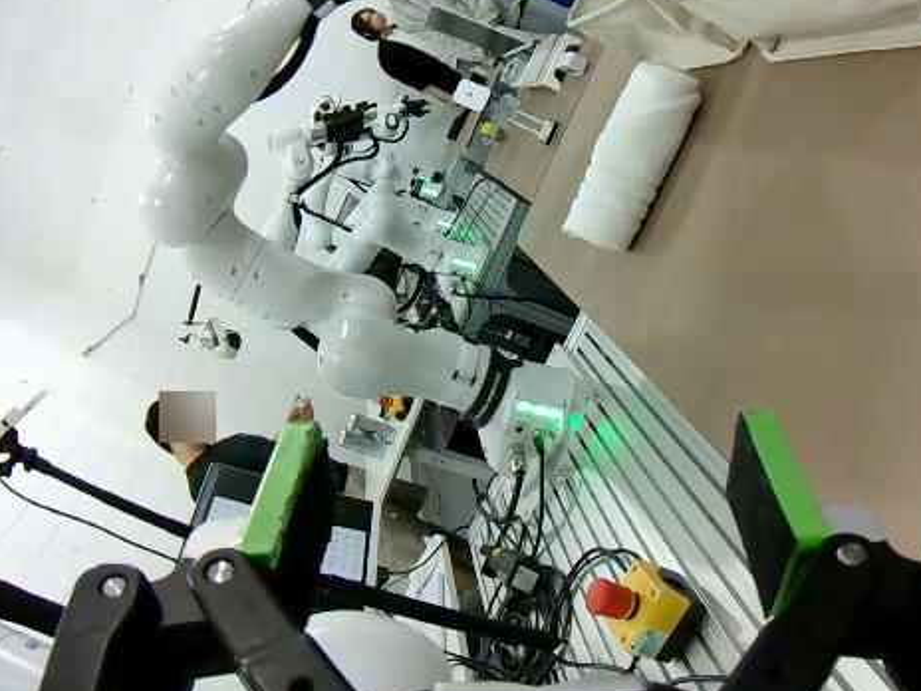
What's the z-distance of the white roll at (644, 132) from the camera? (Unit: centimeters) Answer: Depth: 73 cm.
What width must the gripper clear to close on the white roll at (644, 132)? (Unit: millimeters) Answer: About 79 mm, judging by the image.
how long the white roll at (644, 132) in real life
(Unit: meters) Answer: Looks like 0.20 m.
